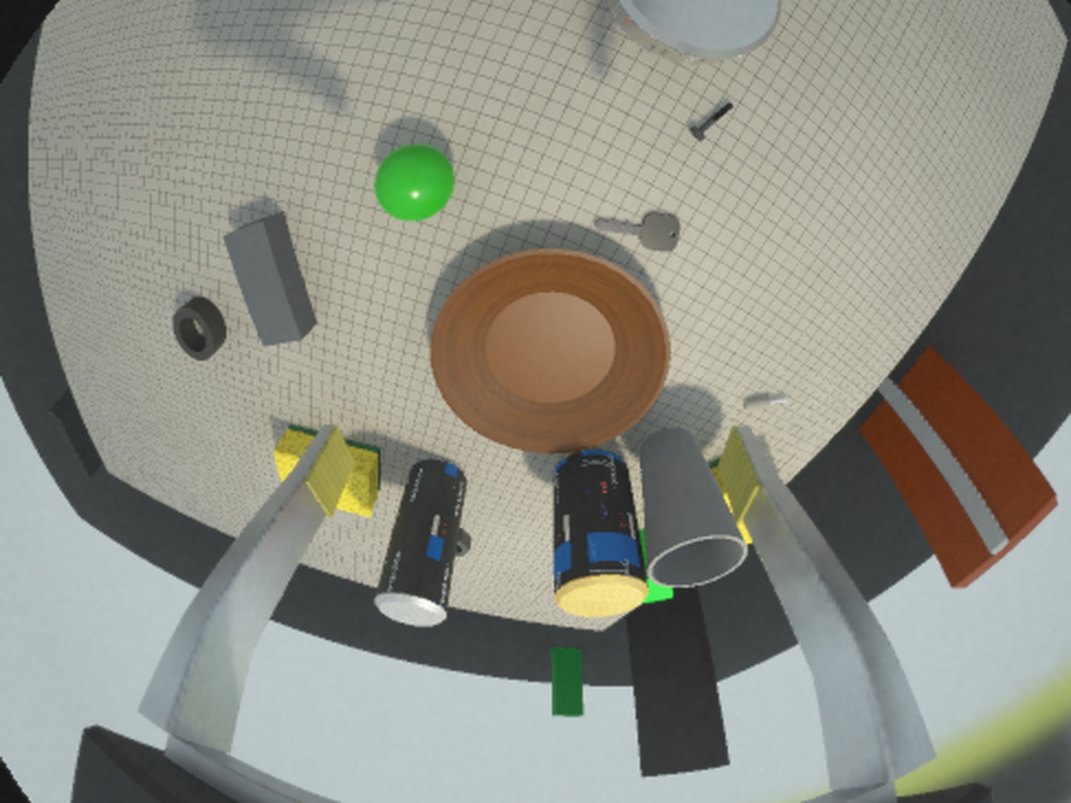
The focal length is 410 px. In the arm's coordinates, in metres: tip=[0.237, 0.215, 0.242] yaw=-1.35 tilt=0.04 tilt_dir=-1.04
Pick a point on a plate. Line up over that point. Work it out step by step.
Plate: pixel (550, 350)
Where the gripper would land: (541, 257)
Gap right in the picture ~ 0.004 m
Gap up in the picture ~ -0.071 m
Picture right, in the arm's axes = (cos(yaw), sin(yaw)) = (cos(-1.35), sin(-1.35)) = (0.219, -0.976)
Picture up, in the arm's axes = (-sin(yaw), cos(yaw)) = (0.976, 0.219)
Move = gap right * picture right + gap up * picture up = 0.004 * (0.219, -0.976) + (-0.071) * (0.976, 0.219) = (-0.068, -0.019) m
Goal = tip + move = (0.237, 0.215) + (-0.068, -0.019) = (0.169, 0.196) m
Length of the move = sqrt((-0.068)**2 + (-0.019)**2) = 0.071 m
Lined up to begin with (within 0.02 m)? 0.071 >= 0.02, so no
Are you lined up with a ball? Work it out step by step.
Ball: pixel (414, 183)
Where the gripper would land: (541, 257)
Gap right in the picture ~ -0.057 m
Gap up in the picture ~ 0.050 m
Picture right, in the arm's axes = (cos(yaw), sin(yaw)) = (cos(-1.35), sin(-1.35)) = (0.219, -0.976)
Picture up, in the arm's axes = (-sin(yaw), cos(yaw)) = (0.976, 0.219)
Move = gap right * picture right + gap up * picture up = -0.057 * (0.219, -0.976) + 0.050 * (0.976, 0.219) = (0.036, 0.067) m
Goal = tip + move = (0.237, 0.215) + (0.036, 0.067) = (0.273, 0.282) m
Length of the move = sqrt(0.036**2 + 0.067**2) = 0.076 m
Lined up (within 0.02 m)? 0.076 >= 0.02, so no
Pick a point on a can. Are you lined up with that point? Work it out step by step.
Can: pixel (597, 535)
Where the gripper would land: (541, 257)
Gap right in the picture ~ 0.031 m
Gap up in the picture ~ -0.163 m
Picture right, in the arm's axes = (cos(yaw), sin(yaw)) = (cos(-1.35), sin(-1.35)) = (0.219, -0.976)
Picture up, in the arm's axes = (-sin(yaw), cos(yaw)) = (0.976, 0.219)
Move = gap right * picture right + gap up * picture up = 0.031 * (0.219, -0.976) + (-0.163) * (0.976, 0.219) = (-0.152, -0.066) m
Goal = tip + move = (0.237, 0.215) + (-0.152, -0.066) = (0.085, 0.149) m
Length of the move = sqrt((-0.152)**2 + (-0.066)**2) = 0.166 m
Lined up (within 0.02 m)? 0.166 >= 0.02, so no
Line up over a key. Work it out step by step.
Key: pixel (647, 232)
Where the gripper would land: (541, 257)
Gap right in the picture ~ 0.062 m
Gap up in the picture ~ 0.010 m
Picture right, in the arm's axes = (cos(yaw), sin(yaw)) = (cos(-1.35), sin(-1.35)) = (0.219, -0.976)
Picture up, in the arm's axes = (-sin(yaw), cos(yaw)) = (0.976, 0.219)
Move = gap right * picture right + gap up * picture up = 0.062 * (0.219, -0.976) + 0.010 * (0.976, 0.219) = (0.023, -0.058) m
Goal = tip + move = (0.237, 0.215) + (0.023, -0.058) = (0.260, 0.157) m
Length of the move = sqrt(0.023**2 + (-0.058)**2) = 0.062 m
Lined up to begin with (within 0.02 m)? 0.062 >= 0.02, so no
